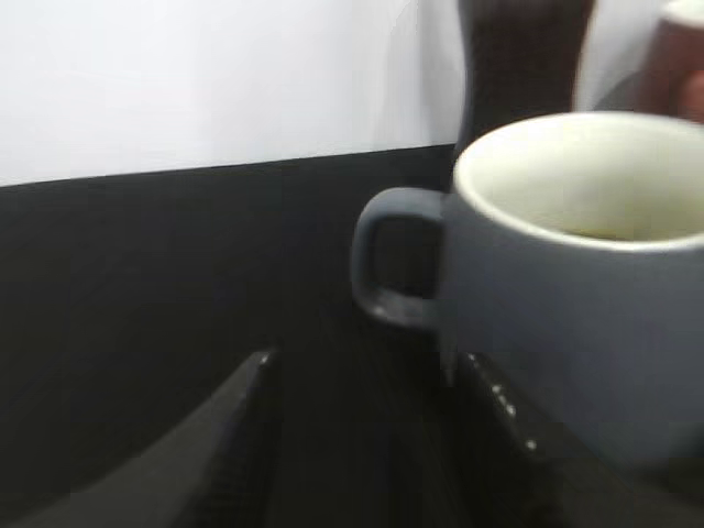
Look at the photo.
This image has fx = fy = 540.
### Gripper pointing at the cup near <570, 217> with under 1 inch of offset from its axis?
Nope.

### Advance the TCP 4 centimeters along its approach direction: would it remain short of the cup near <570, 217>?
Yep.

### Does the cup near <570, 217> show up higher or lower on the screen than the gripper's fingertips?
Higher.

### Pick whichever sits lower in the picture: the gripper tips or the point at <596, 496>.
The point at <596, 496>.

